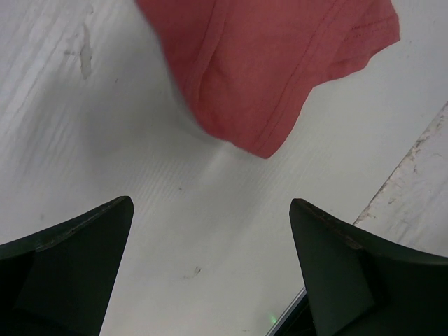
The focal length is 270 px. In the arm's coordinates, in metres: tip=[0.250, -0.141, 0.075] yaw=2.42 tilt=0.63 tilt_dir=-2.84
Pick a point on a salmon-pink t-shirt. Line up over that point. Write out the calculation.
Salmon-pink t-shirt: pixel (248, 59)
Going straight down, the gripper lands at: (186, 169)
Error right in the picture: about 0.041 m
Error up in the picture: about 0.075 m
Picture right, in the arm's axes = (cos(yaw), sin(yaw)) = (cos(2.42), sin(2.42)) = (-0.751, 0.661)
Picture up, in the arm's axes = (-sin(yaw), cos(yaw)) = (-0.661, -0.751)
Move = error right * picture right + error up * picture up = 0.041 * (-0.751, 0.661) + 0.075 * (-0.661, -0.751) = (-0.080, -0.029) m
Target = tip + move = (0.250, -0.141) + (-0.080, -0.029) = (0.170, -0.170) m
Distance to move = sqrt((-0.080)^2 + (-0.029)^2) = 0.085 m
Lined up to begin with (within 0.02 m)? 0.085 >= 0.02, so no
